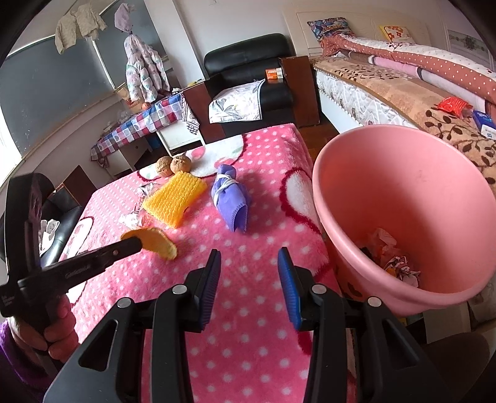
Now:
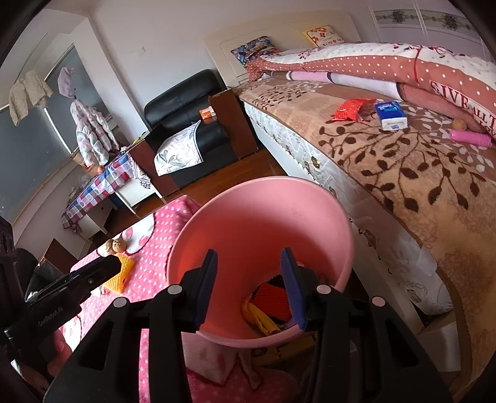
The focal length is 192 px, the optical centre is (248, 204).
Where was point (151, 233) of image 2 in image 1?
[238, 155]
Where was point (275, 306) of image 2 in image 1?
hidden
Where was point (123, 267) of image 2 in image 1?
[189, 191]
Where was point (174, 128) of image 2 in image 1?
[234, 81]
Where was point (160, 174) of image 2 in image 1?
[212, 121]
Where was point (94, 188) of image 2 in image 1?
[134, 124]
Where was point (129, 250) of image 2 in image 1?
[195, 173]
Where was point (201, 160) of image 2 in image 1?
[259, 117]
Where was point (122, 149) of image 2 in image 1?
[175, 90]
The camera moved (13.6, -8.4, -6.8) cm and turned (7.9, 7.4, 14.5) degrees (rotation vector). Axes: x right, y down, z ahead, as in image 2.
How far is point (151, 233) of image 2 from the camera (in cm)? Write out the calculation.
Same point in image 1: (238, 155)
Lens distortion: too large to triangulate
Depth ≈ 35.7 cm
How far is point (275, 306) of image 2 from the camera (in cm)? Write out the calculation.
Same point in image 1: hidden, so can't triangulate
Depth ≈ 31.9 cm
